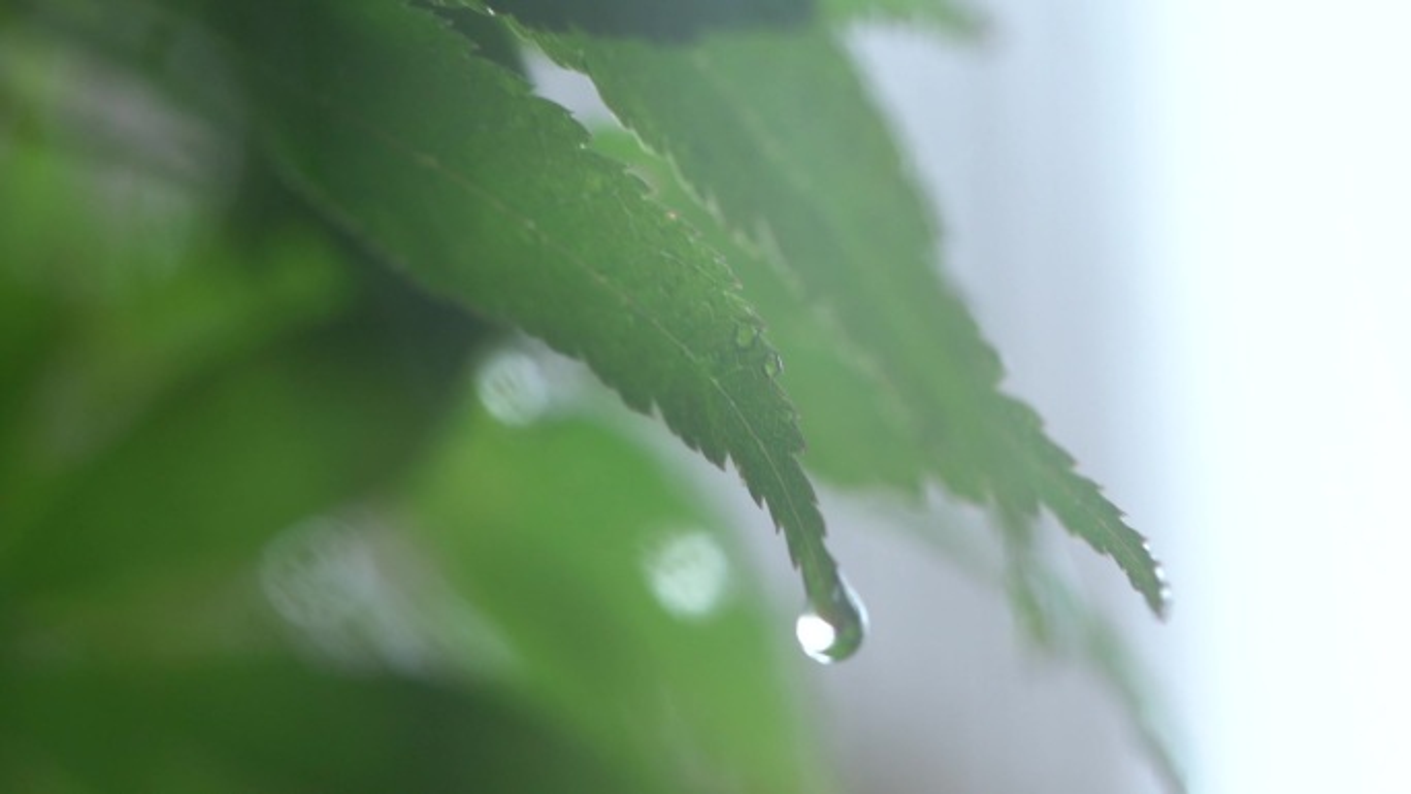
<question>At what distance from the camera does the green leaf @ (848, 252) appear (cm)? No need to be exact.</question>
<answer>14 cm.</answer>
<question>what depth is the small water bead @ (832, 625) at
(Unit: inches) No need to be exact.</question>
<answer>5 in.</answer>
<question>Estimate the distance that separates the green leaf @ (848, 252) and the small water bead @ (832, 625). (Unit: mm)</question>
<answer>27 mm.</answer>
